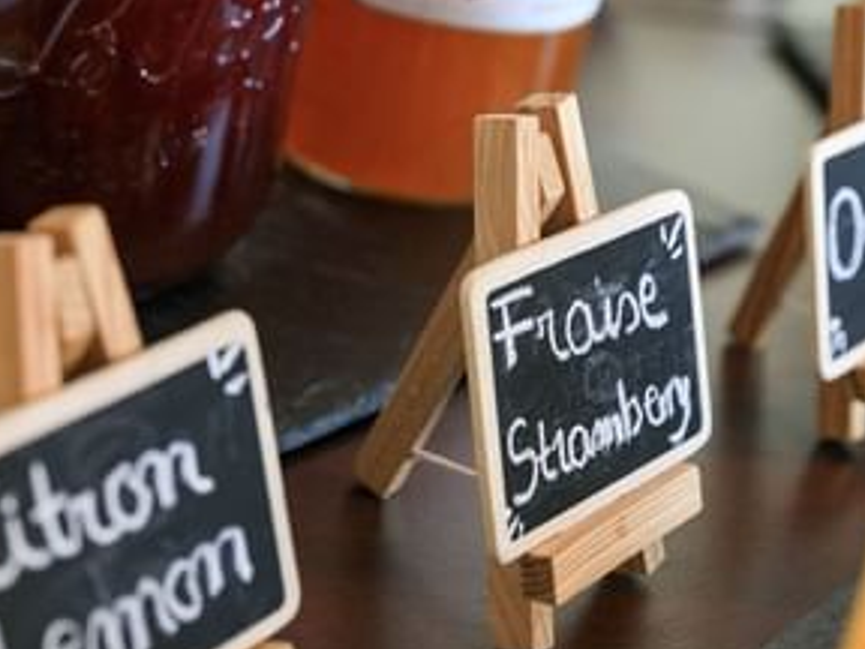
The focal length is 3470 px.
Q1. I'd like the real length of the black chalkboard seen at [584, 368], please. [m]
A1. 0.080 meters.

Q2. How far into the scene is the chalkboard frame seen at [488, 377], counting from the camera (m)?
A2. I'd estimate 0.683 meters.

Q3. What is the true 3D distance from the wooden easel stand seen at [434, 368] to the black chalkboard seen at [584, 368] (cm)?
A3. roughly 4.0 centimeters

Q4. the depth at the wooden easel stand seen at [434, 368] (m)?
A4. 0.736 meters, roughly.

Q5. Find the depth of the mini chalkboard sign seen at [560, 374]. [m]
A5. Somewhere near 0.702 meters.

